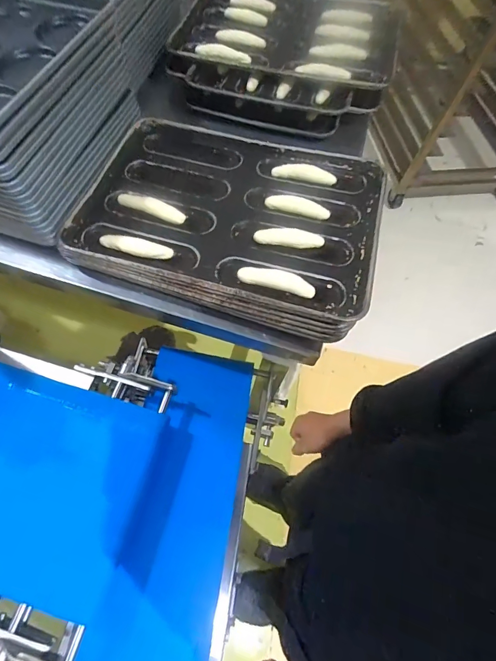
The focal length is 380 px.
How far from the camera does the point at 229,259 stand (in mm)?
649

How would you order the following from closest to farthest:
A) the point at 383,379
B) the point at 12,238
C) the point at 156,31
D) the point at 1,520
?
the point at 1,520
the point at 12,238
the point at 156,31
the point at 383,379

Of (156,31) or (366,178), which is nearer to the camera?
(366,178)

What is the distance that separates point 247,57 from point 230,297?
0.67 meters

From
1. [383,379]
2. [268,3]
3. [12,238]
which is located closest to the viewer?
[12,238]

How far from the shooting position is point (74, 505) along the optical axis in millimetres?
631

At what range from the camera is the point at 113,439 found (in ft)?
2.21

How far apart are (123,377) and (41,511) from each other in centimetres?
24.4

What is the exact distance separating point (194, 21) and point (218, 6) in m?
0.09

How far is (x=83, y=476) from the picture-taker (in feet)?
2.12

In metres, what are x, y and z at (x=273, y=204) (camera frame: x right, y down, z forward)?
(0.047, -0.238, 0.708)

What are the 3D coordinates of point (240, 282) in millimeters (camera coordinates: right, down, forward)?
(-14, -80, 623)

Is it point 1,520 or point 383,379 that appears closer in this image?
point 1,520

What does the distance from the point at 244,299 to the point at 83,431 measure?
36.5 centimetres

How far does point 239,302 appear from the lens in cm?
60.7

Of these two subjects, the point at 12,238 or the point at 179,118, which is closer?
the point at 12,238

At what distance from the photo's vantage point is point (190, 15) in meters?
1.03

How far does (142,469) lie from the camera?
693 millimetres

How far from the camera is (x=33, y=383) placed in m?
0.66

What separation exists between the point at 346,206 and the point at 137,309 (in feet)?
1.44

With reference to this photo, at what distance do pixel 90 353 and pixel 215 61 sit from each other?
1207 millimetres

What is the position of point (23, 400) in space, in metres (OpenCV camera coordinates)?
(-0.395, 0.121, 0.648)

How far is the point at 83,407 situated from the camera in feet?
2.16
